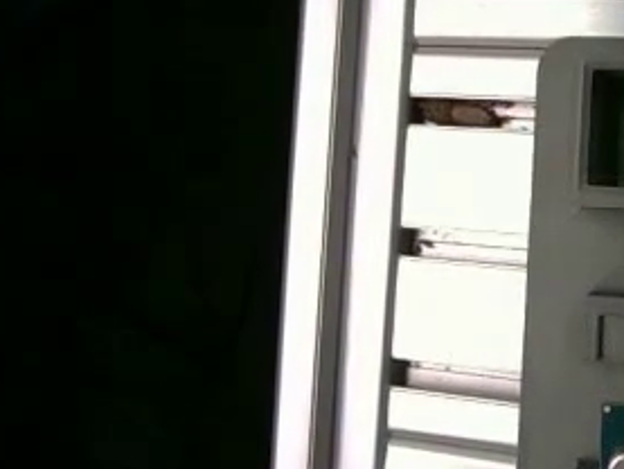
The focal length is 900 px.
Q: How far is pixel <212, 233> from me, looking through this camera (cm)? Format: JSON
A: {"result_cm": 121.7}
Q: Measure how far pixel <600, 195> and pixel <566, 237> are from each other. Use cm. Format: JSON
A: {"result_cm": 4.1}
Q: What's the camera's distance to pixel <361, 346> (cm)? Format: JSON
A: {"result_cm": 27.6}
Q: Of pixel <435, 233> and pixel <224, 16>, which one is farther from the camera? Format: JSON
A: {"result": "pixel <224, 16>"}
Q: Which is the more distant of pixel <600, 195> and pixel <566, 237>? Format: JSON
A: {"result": "pixel <566, 237>"}
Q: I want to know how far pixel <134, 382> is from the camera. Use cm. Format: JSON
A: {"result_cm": 127.9}
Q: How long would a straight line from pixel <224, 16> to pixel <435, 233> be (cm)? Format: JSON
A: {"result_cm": 98.7}
